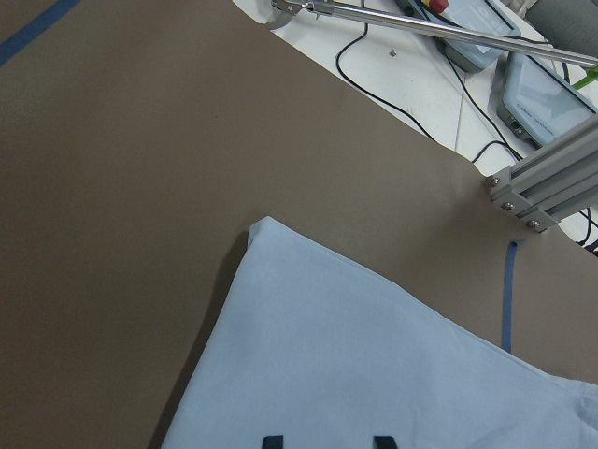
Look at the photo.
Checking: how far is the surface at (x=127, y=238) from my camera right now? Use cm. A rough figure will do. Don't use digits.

Twenty-four centimetres.

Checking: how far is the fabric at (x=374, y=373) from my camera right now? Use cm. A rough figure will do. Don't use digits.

Twenty-seven centimetres.

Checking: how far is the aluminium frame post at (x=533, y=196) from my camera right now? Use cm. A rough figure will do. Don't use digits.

Thirty-nine centimetres.

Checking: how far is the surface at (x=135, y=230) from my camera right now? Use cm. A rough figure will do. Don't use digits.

Twenty-four centimetres.

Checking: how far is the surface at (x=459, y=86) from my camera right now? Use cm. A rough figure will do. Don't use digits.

Sixty-nine centimetres.

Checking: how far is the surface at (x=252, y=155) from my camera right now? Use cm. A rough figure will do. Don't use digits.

Thirty centimetres.

